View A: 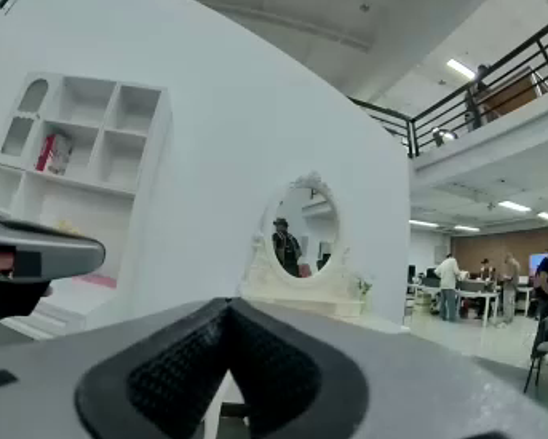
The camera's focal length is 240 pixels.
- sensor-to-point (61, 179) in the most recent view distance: 0.97 meters
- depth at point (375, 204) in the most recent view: 1.75 meters
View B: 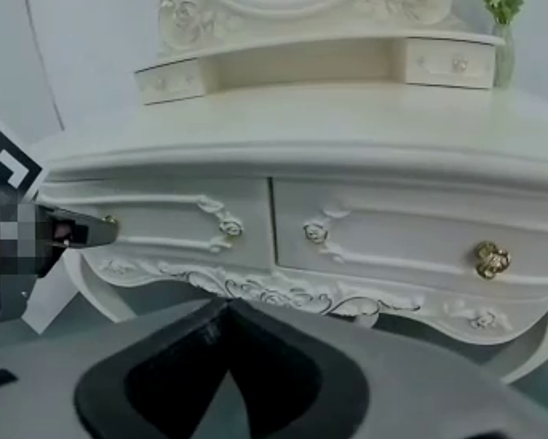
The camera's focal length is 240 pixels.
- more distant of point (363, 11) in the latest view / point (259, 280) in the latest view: Point (363, 11) in the latest view
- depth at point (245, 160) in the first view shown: 1.50 meters
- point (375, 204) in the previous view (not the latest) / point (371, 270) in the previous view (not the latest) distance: 0.47 meters
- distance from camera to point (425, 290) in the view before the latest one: 6.92 meters
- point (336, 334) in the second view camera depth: 0.08 meters
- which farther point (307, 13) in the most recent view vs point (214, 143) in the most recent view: Point (307, 13) in the most recent view
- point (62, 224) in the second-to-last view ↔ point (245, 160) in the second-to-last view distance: 1.22 meters
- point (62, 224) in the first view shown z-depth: 1.11 meters
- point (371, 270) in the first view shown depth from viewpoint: 1.67 meters
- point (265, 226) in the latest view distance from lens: 0.25 meters
